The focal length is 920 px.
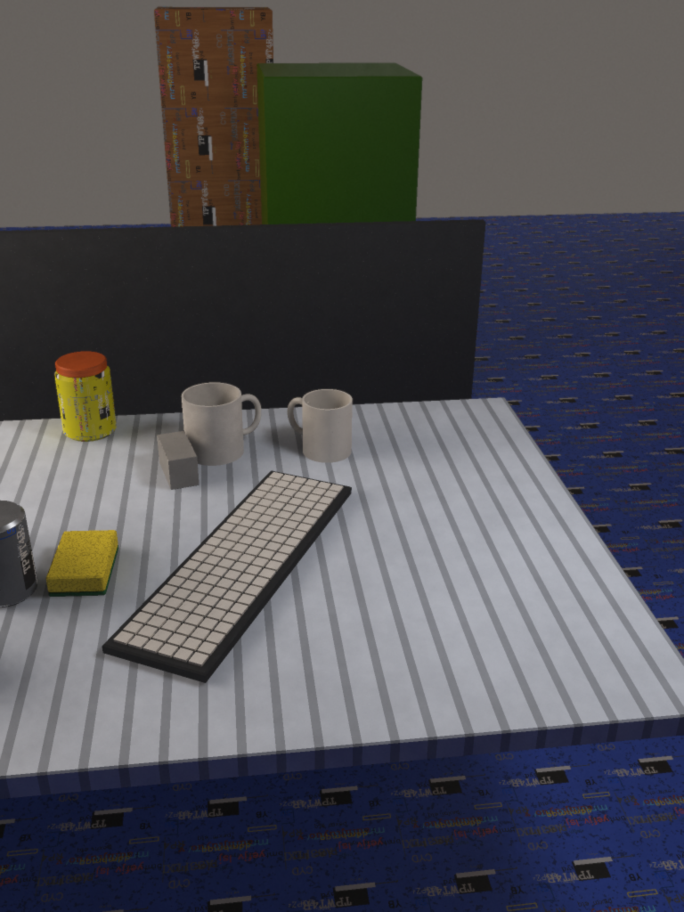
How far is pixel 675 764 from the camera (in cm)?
182.7

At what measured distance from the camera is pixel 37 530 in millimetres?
1250

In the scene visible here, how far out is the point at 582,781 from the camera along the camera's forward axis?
1787 mm

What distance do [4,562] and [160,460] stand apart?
37.2 centimetres

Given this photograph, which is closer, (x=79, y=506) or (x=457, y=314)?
(x=79, y=506)

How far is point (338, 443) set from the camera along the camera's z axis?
1.416 m

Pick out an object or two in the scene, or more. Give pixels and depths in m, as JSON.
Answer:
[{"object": "sponge", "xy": [83, 564], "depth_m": 1.131}, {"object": "keyboard", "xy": [228, 578], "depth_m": 1.129}]

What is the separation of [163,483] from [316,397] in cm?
27.5

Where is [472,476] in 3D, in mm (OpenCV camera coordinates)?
(198, 30, 1394)

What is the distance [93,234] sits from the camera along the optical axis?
1664 millimetres

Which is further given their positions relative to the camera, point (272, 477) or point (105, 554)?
point (272, 477)

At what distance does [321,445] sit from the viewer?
141.4 centimetres

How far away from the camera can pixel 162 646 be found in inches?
40.12

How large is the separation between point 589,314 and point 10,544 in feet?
11.643

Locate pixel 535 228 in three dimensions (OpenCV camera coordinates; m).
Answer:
(1.172, -1.377, 5.567)

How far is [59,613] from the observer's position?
1.092 metres

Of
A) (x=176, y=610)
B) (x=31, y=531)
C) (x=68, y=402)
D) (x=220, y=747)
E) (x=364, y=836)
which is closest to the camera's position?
(x=220, y=747)

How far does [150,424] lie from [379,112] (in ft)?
5.090
